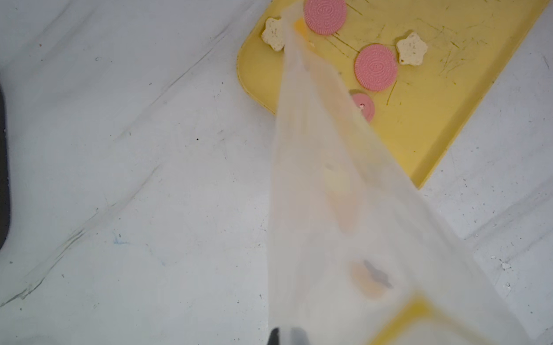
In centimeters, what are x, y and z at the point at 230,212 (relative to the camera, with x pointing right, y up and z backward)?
(-4.6, -3.8, -30.1)

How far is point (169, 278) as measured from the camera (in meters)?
0.304

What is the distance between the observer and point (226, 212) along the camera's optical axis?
0.301 metres

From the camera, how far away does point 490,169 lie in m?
0.299

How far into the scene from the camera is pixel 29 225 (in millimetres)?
304

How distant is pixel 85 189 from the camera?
30.2cm

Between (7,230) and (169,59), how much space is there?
0.231 meters

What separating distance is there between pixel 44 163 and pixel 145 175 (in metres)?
0.103

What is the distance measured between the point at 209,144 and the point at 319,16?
0.529 ft

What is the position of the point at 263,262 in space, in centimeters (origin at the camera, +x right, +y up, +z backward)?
(-1.3, -8.7, -30.3)

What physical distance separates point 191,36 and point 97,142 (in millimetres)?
138

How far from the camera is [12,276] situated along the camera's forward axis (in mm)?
306

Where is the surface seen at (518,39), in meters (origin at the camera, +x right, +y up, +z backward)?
(0.239, 0.123, -0.288)

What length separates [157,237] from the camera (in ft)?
0.994

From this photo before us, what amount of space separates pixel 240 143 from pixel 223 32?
0.105 meters

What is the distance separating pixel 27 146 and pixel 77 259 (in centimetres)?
11.8

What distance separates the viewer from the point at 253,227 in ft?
0.990

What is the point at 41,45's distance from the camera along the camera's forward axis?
299 mm
